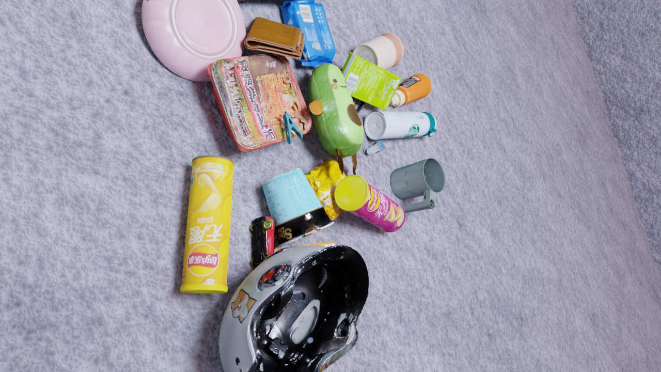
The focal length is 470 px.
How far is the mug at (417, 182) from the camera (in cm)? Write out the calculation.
Opposite edges: (392, 192), (444, 175)
True size parallel to the image plane ≈ 12.9 cm
Apparent size = √((444 - 392)² + (192 - 175)²) = 55 px
Depth = focal length × true size / apparent size = 470 × 12.9 / 55 = 110.2 cm
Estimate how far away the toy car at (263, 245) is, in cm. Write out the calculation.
Opposite edges: (260, 216), (261, 262)
True size parallel to the image plane ≈ 8.0 cm
Apparent size = √((261 - 260)² + (262 - 216)²) = 46 px
Depth = focal length × true size / apparent size = 470 × 8.0 / 46 = 81.7 cm
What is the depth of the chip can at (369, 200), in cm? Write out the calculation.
Opposite edges: (337, 183), (399, 228)
True size parallel to the image plane ≈ 15.7 cm
Apparent size = √((399 - 337)² + (228 - 183)²) = 77 px
Depth = focal length × true size / apparent size = 470 × 15.7 / 77 = 95.8 cm
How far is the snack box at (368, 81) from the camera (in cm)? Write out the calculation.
Opposite edges: (342, 69), (393, 95)
True size parallel to the image plane ≈ 13.0 cm
Apparent size = √((393 - 342)² + (95 - 69)²) = 57 px
Depth = focal length × true size / apparent size = 470 × 13.0 / 57 = 107.2 cm
